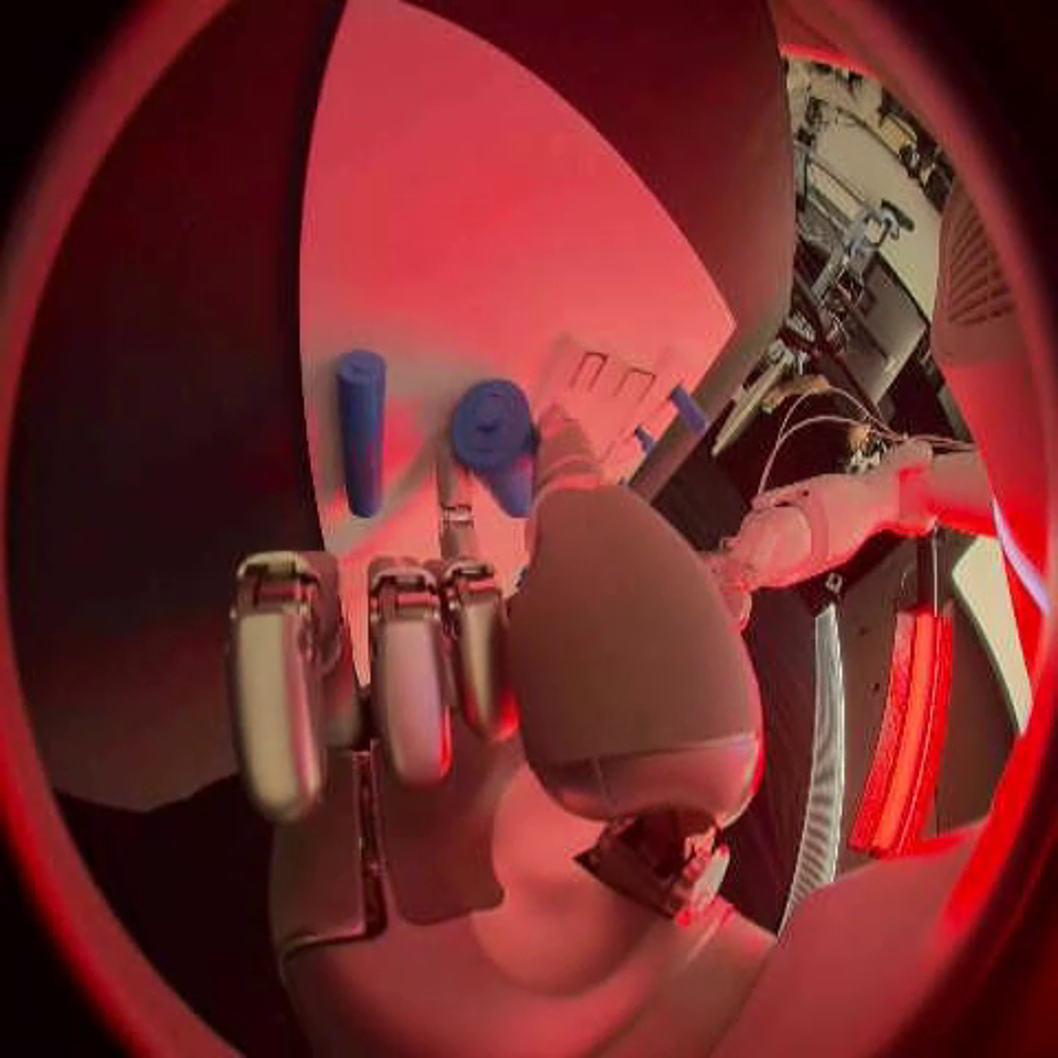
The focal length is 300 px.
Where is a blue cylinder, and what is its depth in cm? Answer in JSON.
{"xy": [360, 430], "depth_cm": 7.8}
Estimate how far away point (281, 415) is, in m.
0.073
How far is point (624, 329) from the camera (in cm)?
14.7
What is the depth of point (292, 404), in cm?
7.3
